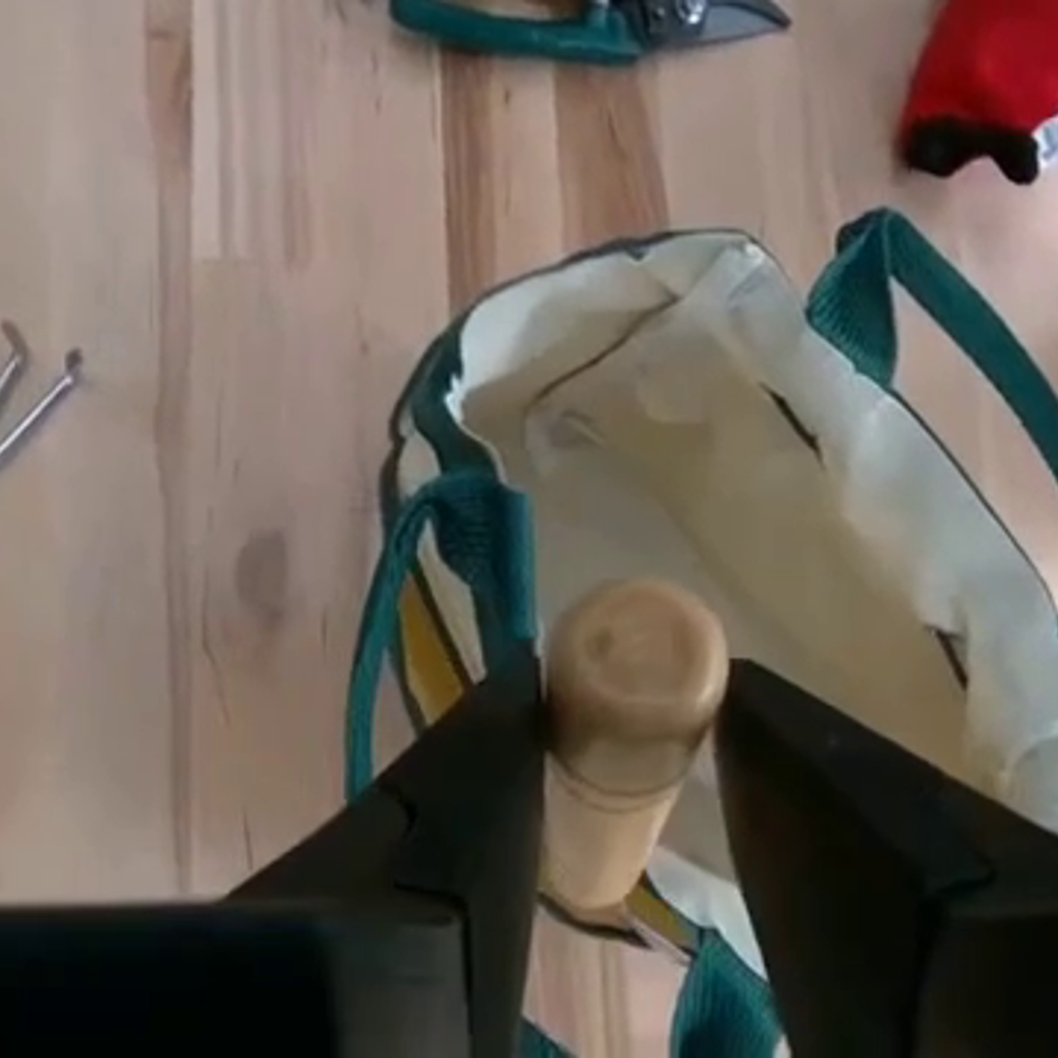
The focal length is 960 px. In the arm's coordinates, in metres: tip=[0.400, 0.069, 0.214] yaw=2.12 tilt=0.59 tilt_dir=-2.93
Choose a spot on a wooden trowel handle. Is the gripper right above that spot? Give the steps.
Wooden trowel handle: at (630, 683)
Spot straight below the gripper: (645, 692)
Gap right in the image ≈ -0.007 m
Gap up in the image ≈ 0.000 m
Image right, in the arm's axes = (cos(yaw), sin(yaw)) = (cos(2.12), sin(2.12)) = (-0.522, 0.853)
Image up, in the arm's axes = (-sin(yaw), cos(yaw)) = (-0.853, -0.522)
Move = gap right · image right + gap up · image up = -0.007 · (-0.522, 0.853) + 0.000 · (-0.853, -0.522) = (0.004, -0.006) m
Goal = tip + move = (0.400, 0.069) + (0.004, -0.006) = (0.404, 0.063) m
Length of the move = √(0.004² + (-0.006)²) = 0.007 m
Lined up (within 0.02 m)? 0.007 < 0.02, so yes
